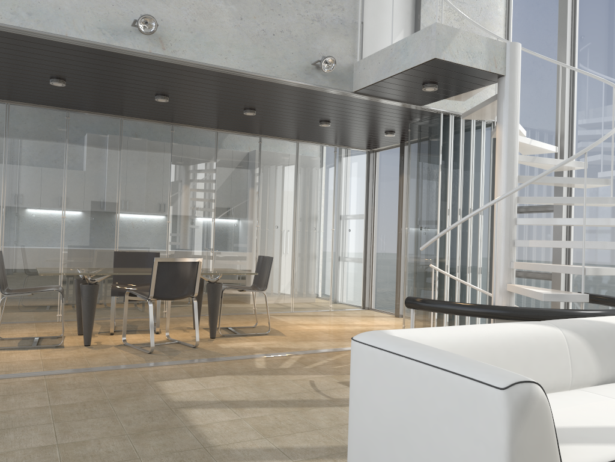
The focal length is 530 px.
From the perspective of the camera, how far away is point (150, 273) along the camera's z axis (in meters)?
5.53

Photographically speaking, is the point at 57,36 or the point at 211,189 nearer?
the point at 57,36

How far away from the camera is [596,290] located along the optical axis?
553cm

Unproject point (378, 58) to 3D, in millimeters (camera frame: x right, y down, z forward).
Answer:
(689, -1687, 5202)

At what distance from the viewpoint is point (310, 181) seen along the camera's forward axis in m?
8.49

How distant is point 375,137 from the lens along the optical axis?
792 cm

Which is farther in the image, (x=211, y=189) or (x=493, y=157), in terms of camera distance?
(x=211, y=189)

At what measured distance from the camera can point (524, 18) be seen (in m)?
6.46

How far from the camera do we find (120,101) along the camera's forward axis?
6276 millimetres

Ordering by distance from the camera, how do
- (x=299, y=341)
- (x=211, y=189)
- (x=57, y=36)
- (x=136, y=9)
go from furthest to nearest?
1. (x=211, y=189)
2. (x=299, y=341)
3. (x=136, y=9)
4. (x=57, y=36)

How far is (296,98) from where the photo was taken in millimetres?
5907

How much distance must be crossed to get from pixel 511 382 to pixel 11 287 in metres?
6.42

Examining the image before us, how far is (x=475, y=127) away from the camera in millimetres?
6611

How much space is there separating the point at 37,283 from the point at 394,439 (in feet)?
19.1

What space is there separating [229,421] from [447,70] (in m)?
3.48

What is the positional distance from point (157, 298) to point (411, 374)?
3635 mm

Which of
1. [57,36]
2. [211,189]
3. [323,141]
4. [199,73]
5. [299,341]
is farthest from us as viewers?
[323,141]

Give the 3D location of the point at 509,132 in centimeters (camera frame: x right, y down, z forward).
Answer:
(184, -89, 485)

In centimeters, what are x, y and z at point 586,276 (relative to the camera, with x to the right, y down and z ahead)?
(295, 48, 563)

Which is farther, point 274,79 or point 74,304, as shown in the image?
point 74,304

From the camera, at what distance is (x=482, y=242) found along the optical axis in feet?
21.4

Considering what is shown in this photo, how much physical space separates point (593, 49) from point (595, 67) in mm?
207

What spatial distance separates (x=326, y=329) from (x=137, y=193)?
10.2 feet
